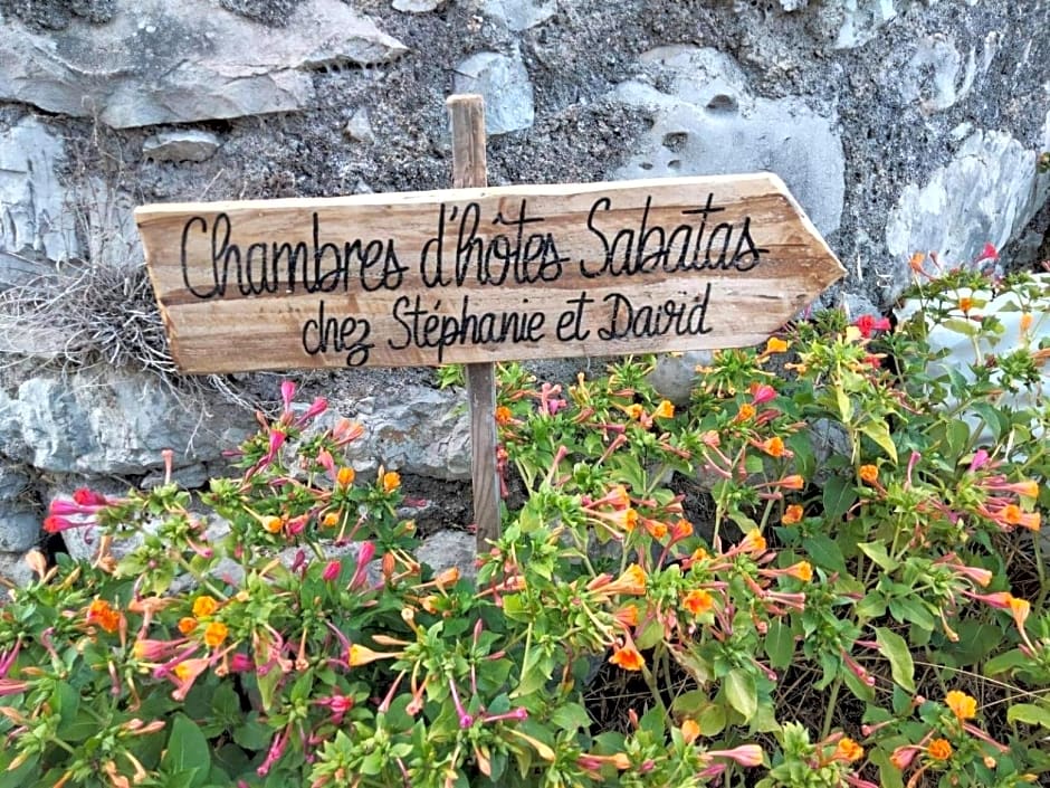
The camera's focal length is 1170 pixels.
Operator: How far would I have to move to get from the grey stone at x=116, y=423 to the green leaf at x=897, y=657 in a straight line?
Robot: 673 millimetres
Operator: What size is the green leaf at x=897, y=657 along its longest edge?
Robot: 55 millimetres
